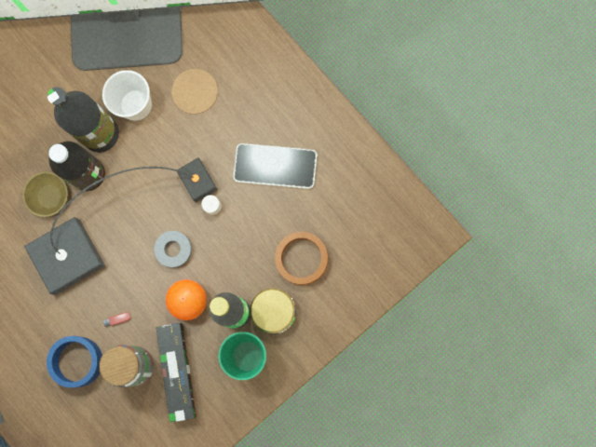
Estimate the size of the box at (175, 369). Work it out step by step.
Physical size ≈ 17.6 cm
Opposite edges: (169, 325), (183, 419)
Size in pixels = sqrt((183 - 169)^2 + (419 - 325)^2) = 95 px
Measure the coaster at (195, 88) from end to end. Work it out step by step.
Physical size ≈ 8.9 cm
Opposite edges: (195, 69), (195, 114)
Size in pixels = 114 - 69 = 45 px
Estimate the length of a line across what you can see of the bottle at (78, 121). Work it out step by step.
Physical size ≈ 7.1 cm
Opposite edges: (68, 133), (95, 103)
Size in pixels = sqrt((95 - 68)^2 + (133 - 103)^2) = 40 px
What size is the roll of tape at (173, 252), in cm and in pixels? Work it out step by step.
Physical size ≈ 6.9 cm
Opposite edges: (173, 231), (173, 267)
Size in pixels = 267 - 231 = 36 px
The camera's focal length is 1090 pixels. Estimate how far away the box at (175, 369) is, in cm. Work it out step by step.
Distance from the camera = focal length * physical size / size in pixels = 1090 * 17.6 / 95 = 201.9 cm
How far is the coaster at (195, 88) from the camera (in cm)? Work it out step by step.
Distance from the camera = focal length * physical size / size in pixels = 1090 * 8.9 / 45 = 215.6 cm
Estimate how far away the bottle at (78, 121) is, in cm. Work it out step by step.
Distance from the camera = focal length * physical size / size in pixels = 1090 * 7.1 / 40 = 193.5 cm
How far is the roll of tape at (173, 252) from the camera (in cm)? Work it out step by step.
Distance from the camera = focal length * physical size / size in pixels = 1090 * 6.9 / 36 = 208.9 cm
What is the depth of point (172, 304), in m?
2.01
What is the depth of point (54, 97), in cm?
182.9
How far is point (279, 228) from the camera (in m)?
2.08
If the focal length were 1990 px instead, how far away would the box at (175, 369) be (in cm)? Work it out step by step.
Distance from the camera = focal length * physical size / size in pixels = 1990 * 17.6 / 95 = 368.7 cm
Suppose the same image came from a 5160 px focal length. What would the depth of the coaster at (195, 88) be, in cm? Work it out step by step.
Distance from the camera = focal length * physical size / size in pixels = 5160 * 8.9 / 45 = 1020.5 cm
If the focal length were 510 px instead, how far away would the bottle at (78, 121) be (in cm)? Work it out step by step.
Distance from the camera = focal length * physical size / size in pixels = 510 * 7.1 / 40 = 90.5 cm
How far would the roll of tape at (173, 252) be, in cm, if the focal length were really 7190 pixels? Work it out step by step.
Distance from the camera = focal length * physical size / size in pixels = 7190 * 6.9 / 36 = 1378.1 cm
